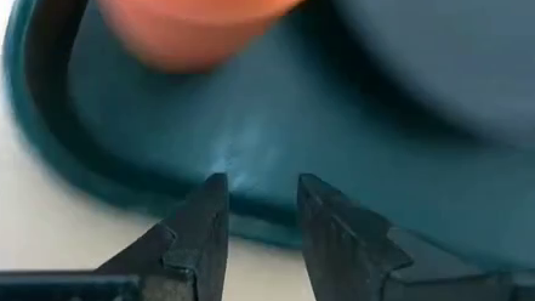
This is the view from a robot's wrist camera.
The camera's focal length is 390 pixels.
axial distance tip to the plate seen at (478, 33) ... 5.8 in.
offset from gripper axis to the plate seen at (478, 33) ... 5.6 in to the right, 1.0 in up.
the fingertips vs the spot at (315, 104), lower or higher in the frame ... Lower.
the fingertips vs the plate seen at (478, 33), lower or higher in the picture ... Lower.
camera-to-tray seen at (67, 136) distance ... 7.4 in.
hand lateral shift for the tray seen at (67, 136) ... 3.4 in to the left.
